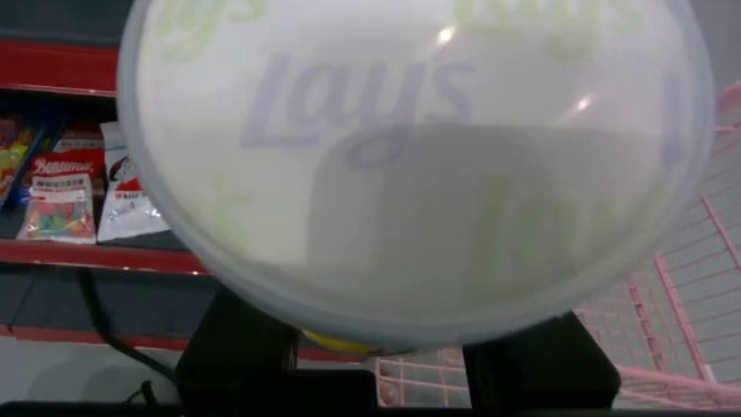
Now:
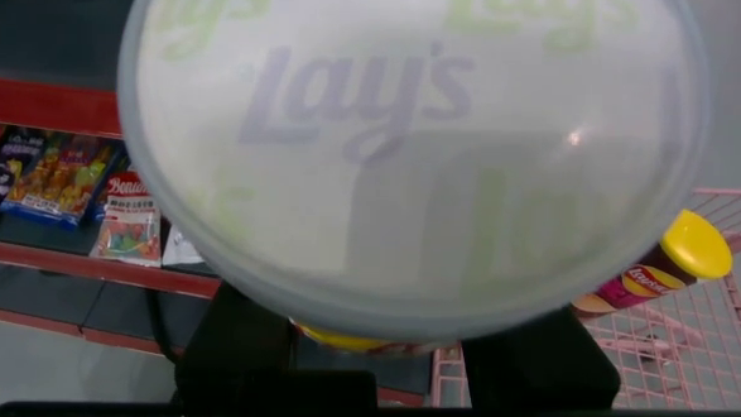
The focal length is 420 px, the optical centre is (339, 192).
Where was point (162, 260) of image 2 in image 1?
[97, 237]
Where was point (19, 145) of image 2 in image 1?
out of view
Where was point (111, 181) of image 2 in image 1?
[36, 162]
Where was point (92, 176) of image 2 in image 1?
[14, 158]
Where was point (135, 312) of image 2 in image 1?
[71, 303]
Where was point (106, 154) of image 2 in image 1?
[28, 137]
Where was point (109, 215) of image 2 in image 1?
[35, 196]
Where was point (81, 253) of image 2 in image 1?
[7, 237]
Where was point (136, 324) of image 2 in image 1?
[73, 315]
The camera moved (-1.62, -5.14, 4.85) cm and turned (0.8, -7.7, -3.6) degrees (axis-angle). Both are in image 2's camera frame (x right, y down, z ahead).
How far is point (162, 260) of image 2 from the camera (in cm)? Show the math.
Match in image 1: (97, 237)
Lens distortion: small
Without the rotation = (97, 237) rotated by (-0.8, 7.7, 3.6) degrees = (165, 227)
Disparity in y = 227 - 260 = -33 px
Pixels from centre = 227 - 192 = 35 px
Depth = (focal length * move down - pixels from centre * move ahead) / disparity = (420 * (-5.14) - 35 * 4.85) / (-33) = (-2158.8 - 169.75) / (-33) = -2328.55 / (-33) = 70.6 cm
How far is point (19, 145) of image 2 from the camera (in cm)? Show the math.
Match in image 1: out of view, so can't triangulate
Depth by eye ~ 83.1 cm
